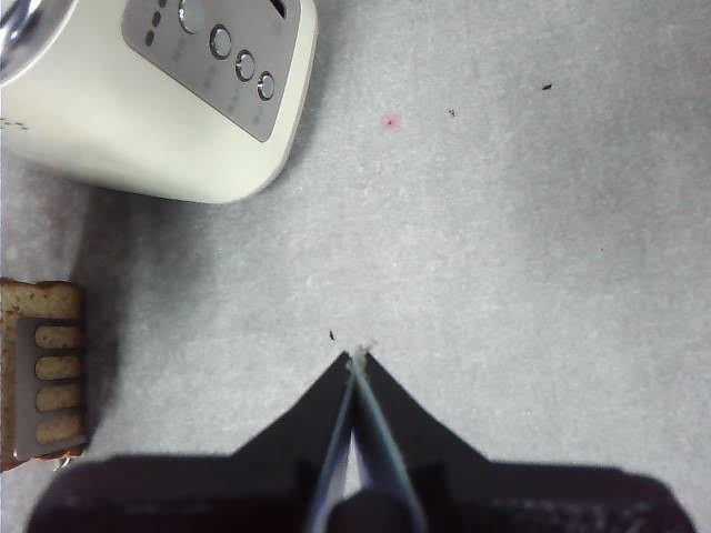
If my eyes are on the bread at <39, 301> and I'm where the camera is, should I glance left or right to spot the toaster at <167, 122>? right
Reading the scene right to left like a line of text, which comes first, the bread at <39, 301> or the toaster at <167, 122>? the toaster
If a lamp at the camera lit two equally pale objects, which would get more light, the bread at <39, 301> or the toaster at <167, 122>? the toaster
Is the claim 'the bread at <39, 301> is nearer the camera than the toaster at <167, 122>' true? no
